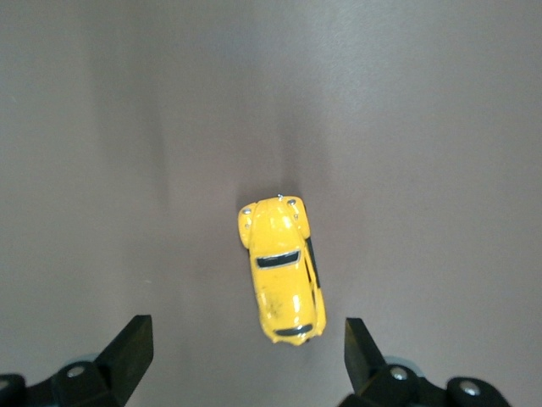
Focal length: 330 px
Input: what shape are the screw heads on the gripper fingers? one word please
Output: round
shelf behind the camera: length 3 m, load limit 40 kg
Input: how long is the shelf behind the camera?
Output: 3 m long
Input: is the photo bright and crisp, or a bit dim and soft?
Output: it's a bit dim and soft.
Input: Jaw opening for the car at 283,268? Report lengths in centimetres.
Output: 4.2
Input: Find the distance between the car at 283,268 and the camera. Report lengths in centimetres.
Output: 20.8
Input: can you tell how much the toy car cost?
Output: no, the photo doesn't show what it cost.
